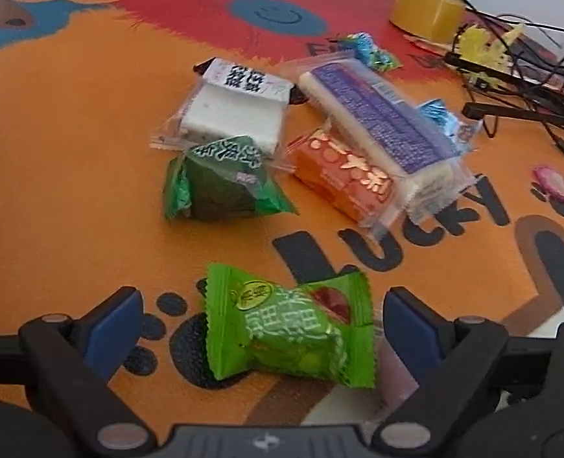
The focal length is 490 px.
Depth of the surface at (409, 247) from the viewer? Maybe 24cm.
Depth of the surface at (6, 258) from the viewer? Maybe 17cm.
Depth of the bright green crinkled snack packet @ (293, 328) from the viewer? Maybe 15cm.
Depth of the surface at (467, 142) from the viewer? Maybe 28cm.
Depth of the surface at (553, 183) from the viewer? Maybe 33cm.
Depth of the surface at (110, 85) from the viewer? Maybe 27cm.
